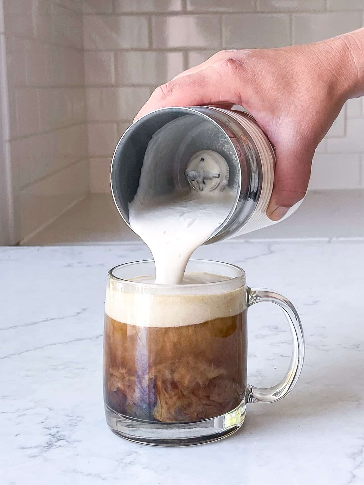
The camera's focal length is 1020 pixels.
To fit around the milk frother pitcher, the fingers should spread 0.082 m.
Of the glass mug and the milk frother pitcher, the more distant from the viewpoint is the milk frother pitcher.
